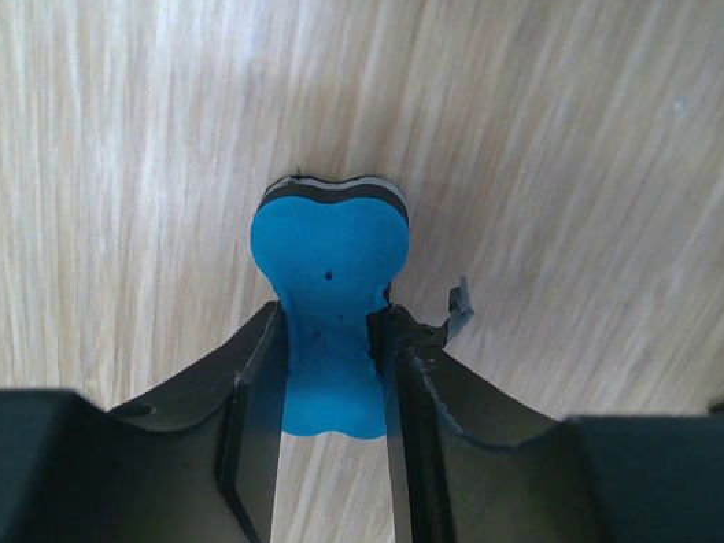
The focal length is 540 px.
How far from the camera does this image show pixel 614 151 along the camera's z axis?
5.47 inches

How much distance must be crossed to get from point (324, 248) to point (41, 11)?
0.087m

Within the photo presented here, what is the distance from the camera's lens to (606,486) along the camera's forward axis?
0.032 metres

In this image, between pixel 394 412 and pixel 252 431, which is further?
pixel 394 412

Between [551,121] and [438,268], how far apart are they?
0.049 meters

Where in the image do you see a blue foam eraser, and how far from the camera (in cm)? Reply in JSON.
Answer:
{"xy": [329, 243], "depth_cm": 12.5}

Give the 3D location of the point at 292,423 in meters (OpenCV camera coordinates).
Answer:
(-0.019, 0.042, 0.150)

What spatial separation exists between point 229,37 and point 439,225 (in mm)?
72

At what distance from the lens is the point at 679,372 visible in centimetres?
17.3

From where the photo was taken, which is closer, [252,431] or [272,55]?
[252,431]

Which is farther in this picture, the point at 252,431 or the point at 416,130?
the point at 416,130

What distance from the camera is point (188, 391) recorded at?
0.083 meters

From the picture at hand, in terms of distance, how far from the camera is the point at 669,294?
0.159 meters

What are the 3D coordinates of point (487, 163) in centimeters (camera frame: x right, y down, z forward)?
(3.3, -2.8, 14.0)

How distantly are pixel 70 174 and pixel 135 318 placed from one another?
0.047 metres

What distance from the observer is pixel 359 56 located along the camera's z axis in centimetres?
12.7

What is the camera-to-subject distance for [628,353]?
0.169 metres

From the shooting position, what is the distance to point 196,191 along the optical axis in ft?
0.468
